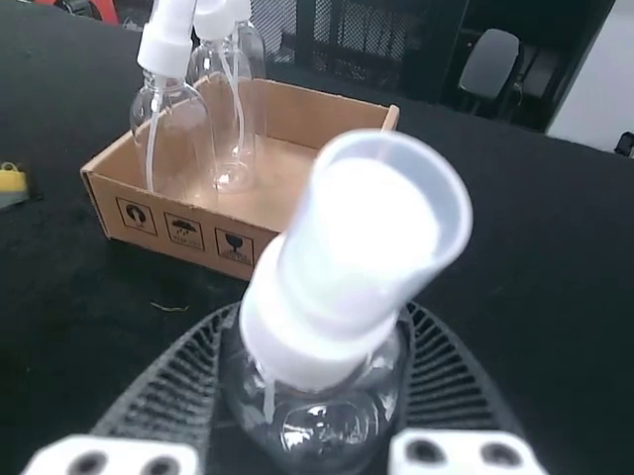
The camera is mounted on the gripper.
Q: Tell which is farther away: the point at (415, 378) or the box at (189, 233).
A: box at (189, 233)
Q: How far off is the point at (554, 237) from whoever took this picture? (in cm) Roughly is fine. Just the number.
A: 29
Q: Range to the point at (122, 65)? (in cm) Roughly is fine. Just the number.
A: 42
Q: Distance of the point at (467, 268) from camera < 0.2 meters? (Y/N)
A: N.
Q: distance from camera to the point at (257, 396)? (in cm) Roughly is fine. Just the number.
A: 10
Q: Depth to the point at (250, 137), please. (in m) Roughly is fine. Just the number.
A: 0.30
